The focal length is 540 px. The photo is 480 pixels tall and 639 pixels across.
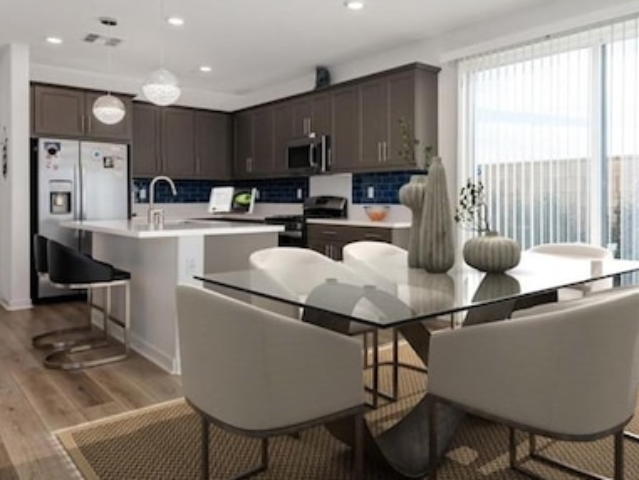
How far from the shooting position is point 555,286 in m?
1.82

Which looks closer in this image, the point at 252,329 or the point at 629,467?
the point at 252,329

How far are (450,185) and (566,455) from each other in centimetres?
268

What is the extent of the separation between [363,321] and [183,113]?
603cm

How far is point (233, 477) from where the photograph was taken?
2.11m

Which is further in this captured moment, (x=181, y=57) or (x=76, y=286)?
(x=181, y=57)

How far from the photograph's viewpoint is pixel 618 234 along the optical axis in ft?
11.3

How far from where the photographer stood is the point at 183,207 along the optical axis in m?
7.23

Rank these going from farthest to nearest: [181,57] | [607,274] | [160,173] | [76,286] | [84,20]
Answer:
[160,173] → [181,57] → [84,20] → [76,286] → [607,274]

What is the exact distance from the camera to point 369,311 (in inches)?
60.2

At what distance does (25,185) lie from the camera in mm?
5355

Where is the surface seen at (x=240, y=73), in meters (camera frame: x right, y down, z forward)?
(-0.90, -1.94, 6.20)

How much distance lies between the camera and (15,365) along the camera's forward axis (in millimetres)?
3598

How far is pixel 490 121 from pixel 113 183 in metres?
4.02

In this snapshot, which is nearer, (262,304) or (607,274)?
(607,274)

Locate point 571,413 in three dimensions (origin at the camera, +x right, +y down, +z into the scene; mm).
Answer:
(685, 469, 1452)

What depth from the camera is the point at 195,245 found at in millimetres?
3420

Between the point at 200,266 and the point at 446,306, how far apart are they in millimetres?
2226

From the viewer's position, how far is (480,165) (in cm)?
431

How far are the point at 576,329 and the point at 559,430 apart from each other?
0.29 metres

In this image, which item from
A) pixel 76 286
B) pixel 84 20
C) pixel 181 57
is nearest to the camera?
pixel 76 286

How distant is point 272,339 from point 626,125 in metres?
3.00

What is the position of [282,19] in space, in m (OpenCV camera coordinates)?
(-0.30, -1.80, 4.29)
